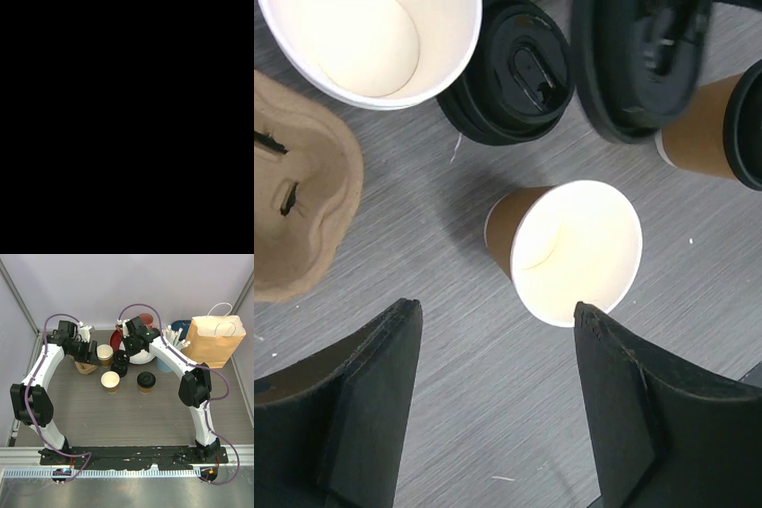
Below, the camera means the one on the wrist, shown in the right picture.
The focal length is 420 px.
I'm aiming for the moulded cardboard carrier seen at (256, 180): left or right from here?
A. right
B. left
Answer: B
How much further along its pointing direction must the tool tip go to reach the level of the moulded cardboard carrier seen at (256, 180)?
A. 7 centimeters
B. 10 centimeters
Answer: B
